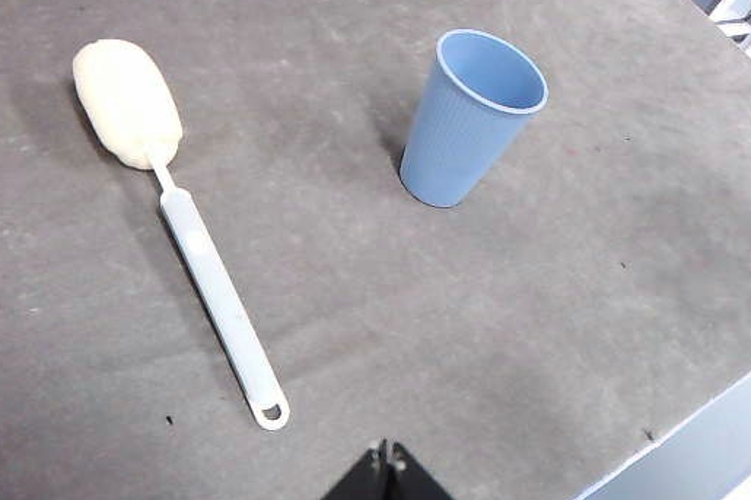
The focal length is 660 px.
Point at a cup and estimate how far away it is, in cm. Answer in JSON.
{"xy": [470, 117], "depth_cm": 44.0}
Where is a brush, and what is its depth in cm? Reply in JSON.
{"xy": [203, 258], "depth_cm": 39.5}
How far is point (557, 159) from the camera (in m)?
0.613
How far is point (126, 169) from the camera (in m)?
0.437
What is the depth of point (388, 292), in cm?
45.5
